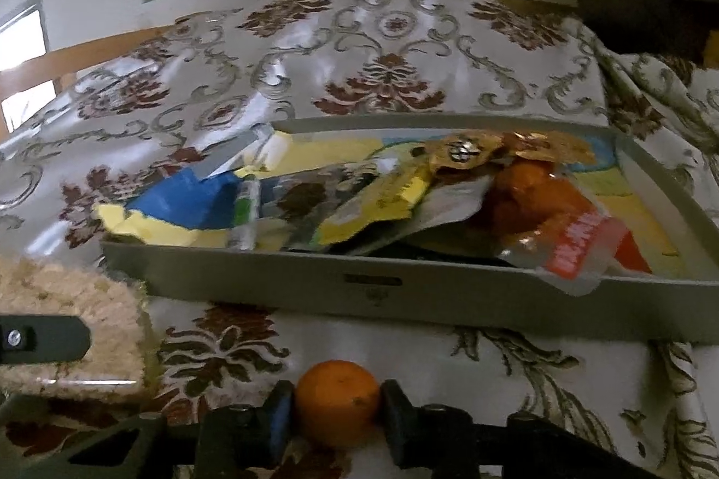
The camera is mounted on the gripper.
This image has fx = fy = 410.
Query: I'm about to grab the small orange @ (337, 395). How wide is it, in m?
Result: 0.026
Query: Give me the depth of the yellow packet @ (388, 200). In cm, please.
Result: 19.0
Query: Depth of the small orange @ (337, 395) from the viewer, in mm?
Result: 122
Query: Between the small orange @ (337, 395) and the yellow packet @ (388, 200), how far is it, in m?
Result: 0.104
